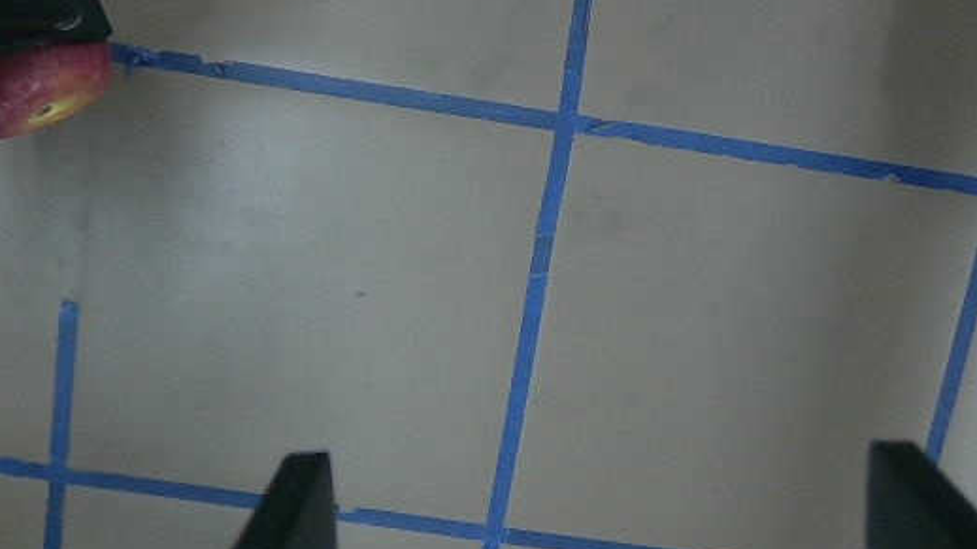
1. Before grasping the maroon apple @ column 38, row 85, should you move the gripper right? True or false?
False.
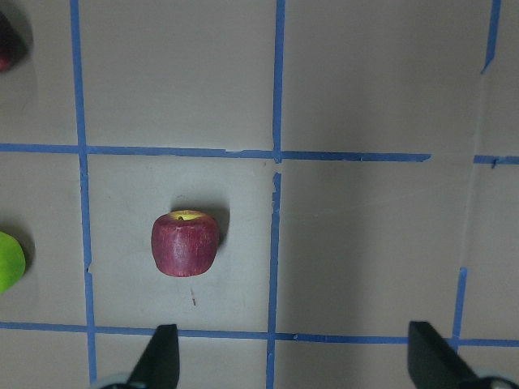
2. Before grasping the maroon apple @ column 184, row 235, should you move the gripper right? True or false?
False.
